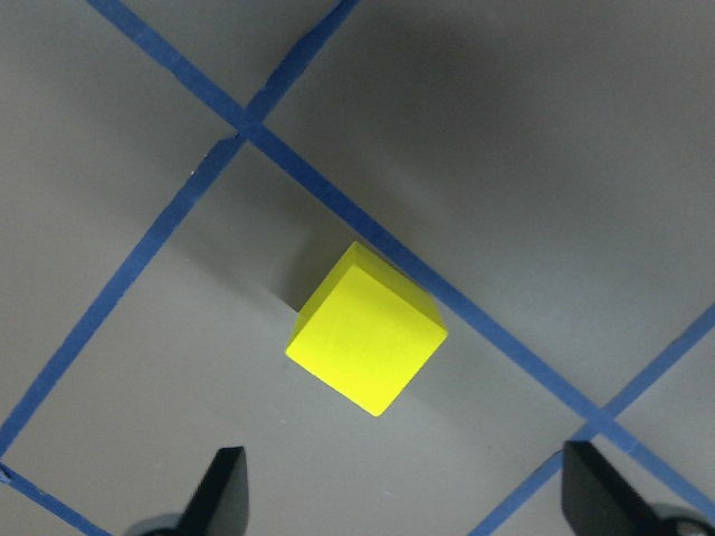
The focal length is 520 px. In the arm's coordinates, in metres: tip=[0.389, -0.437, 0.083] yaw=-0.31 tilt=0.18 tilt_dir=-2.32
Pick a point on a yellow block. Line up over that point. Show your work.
Yellow block: at (369, 328)
Spot straight below the gripper: (400, 389)
Gap right in the image ≈ -0.012 m
Gap up in the image ≈ 0.024 m
Image right, in the arm's axes = (cos(yaw), sin(yaw)) = (cos(-0.31), sin(-0.31)) = (0.952, -0.305)
Image up, in the arm's axes = (-sin(yaw), cos(yaw)) = (0.305, 0.952)
Move = gap right · image right + gap up · image up = -0.012 · (0.952, -0.305) + 0.024 · (0.305, 0.952) = (-0.004, 0.027) m
Target = tip + move = (0.389, -0.437) + (-0.004, 0.027) = (0.385, -0.410) m
Length of the move = √((-0.004)² + 0.027²) = 0.027 m
Lined up already (within 0.02 m)? 0.027 ≥ 0.02, so no
